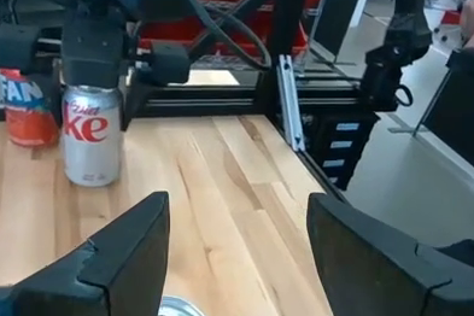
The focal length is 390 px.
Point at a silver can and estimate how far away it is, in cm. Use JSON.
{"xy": [93, 140], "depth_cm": 41.9}
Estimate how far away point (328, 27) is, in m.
3.147
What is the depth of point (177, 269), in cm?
37.6
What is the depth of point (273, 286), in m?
0.375
